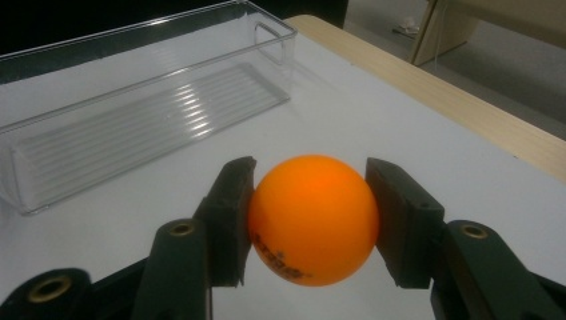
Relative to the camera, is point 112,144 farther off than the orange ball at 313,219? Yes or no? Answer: yes
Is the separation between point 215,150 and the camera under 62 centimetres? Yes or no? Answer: yes
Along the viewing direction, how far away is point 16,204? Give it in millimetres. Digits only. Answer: 206
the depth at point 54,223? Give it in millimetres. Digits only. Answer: 209
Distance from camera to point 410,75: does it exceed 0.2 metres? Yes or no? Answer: yes
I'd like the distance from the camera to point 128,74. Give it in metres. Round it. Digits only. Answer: 0.29
